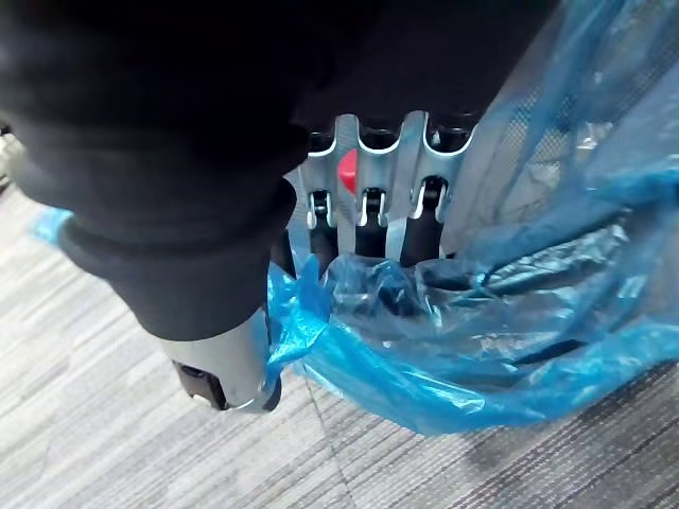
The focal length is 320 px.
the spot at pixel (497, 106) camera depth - 14 centimetres
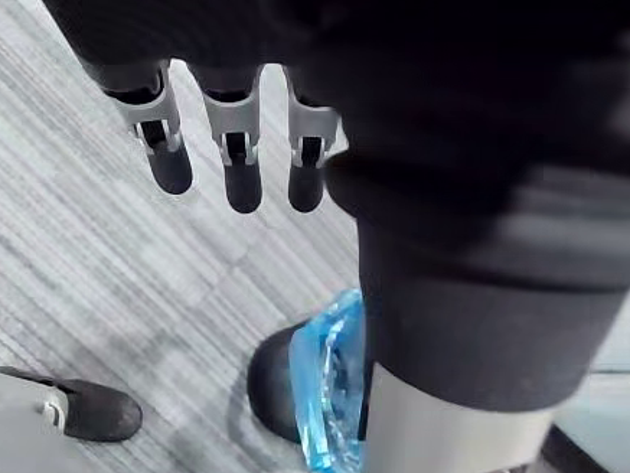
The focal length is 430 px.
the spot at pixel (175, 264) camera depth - 63 centimetres
